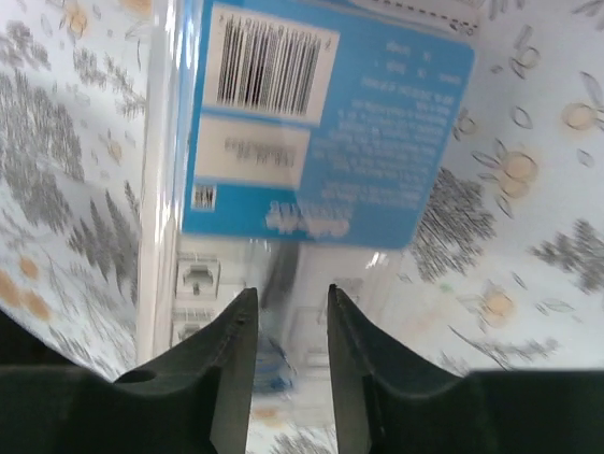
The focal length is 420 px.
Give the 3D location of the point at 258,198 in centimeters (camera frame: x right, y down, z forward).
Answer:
(-1.3, -0.9, 13.0)

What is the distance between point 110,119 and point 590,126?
0.221 metres

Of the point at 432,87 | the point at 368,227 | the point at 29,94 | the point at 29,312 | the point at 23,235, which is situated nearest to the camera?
the point at 432,87

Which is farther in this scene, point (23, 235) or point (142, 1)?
point (23, 235)

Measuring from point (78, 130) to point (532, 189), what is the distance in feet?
0.771

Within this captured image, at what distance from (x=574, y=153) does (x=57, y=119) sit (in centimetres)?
26.1

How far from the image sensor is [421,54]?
11.9 cm

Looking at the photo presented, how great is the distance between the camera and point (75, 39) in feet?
0.718

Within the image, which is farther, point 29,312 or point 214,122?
point 29,312

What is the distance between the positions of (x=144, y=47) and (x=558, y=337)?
227 millimetres

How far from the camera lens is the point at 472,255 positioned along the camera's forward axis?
0.177 meters

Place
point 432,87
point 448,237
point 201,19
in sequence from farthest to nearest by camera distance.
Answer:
point 448,237 > point 432,87 > point 201,19

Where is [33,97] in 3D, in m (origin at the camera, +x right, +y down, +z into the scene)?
(-0.159, -0.077, 0.249)

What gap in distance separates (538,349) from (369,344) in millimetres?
127

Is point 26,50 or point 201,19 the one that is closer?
point 201,19

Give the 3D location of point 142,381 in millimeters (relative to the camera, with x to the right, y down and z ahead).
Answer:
(-27, 26, 70)

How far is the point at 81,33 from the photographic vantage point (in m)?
0.215

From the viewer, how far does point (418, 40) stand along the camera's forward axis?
0.118 metres

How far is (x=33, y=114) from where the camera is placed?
255mm

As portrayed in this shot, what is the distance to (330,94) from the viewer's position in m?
0.120

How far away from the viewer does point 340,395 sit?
0.105 m

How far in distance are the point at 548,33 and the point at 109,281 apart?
0.280 meters

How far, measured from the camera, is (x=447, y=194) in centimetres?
17.1
